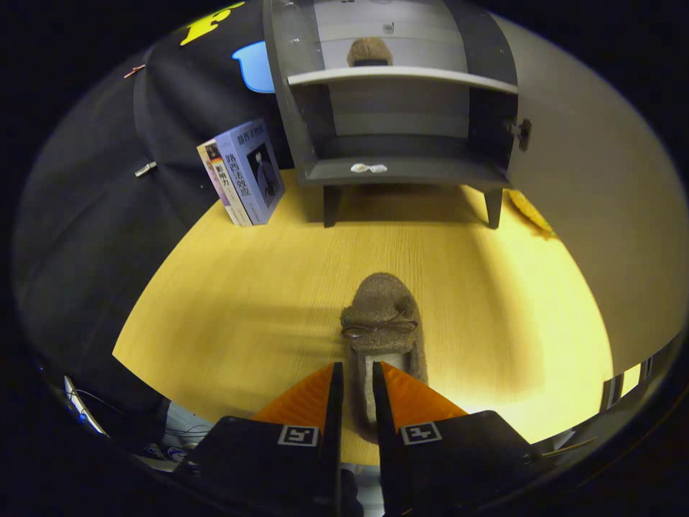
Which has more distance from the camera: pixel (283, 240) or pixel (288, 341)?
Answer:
pixel (283, 240)
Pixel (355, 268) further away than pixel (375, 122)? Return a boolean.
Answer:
false
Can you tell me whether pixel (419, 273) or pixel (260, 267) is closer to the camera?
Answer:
pixel (419, 273)
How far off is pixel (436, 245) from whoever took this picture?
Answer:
0.389 m
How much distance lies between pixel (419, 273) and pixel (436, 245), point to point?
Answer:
0.080 m
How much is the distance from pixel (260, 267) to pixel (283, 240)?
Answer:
0.080 m
